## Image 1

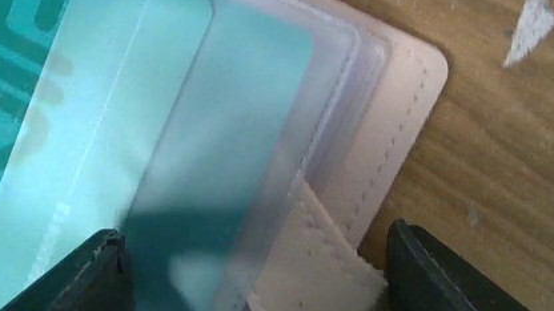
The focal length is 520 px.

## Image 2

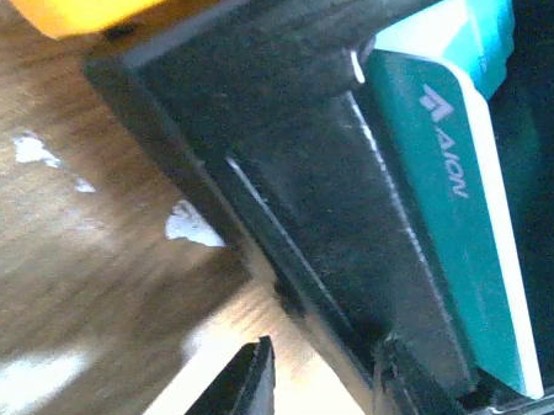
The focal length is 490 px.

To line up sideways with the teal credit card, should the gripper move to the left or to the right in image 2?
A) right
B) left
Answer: A
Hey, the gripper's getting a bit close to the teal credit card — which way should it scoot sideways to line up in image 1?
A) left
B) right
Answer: A
